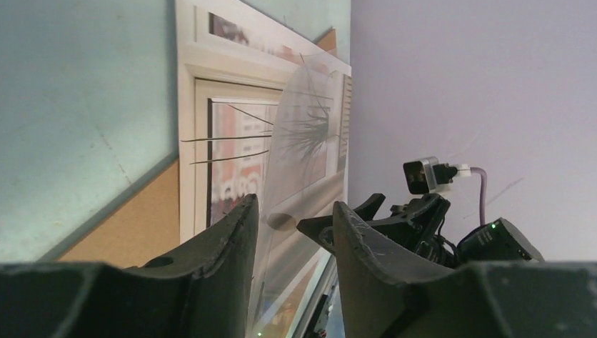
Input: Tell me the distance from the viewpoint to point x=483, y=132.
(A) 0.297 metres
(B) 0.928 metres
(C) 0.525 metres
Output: C
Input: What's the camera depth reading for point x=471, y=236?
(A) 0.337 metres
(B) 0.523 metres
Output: A
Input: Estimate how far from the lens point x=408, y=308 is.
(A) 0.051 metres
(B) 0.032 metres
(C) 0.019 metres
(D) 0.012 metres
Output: A
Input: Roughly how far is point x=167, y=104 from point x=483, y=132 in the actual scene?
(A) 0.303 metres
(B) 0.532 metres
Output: B
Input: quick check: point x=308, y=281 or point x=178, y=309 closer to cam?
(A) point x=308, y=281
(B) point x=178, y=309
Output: B
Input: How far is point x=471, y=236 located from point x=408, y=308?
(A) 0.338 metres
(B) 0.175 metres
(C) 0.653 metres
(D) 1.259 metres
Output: A
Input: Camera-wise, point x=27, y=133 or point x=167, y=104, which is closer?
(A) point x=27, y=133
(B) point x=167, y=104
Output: A
